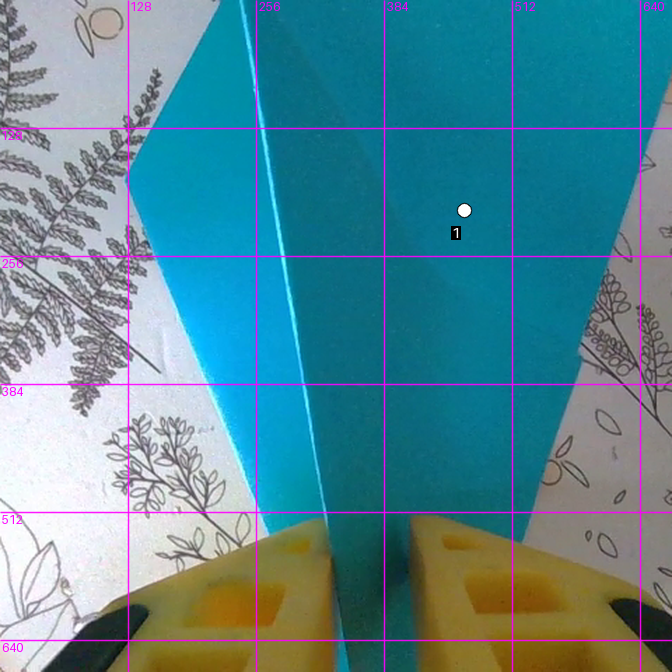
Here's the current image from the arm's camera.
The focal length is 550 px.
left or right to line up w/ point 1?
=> Right.
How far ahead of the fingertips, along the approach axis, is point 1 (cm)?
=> 3.7 centimetres.
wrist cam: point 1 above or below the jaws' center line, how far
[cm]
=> Up: 4.9 centimetres.
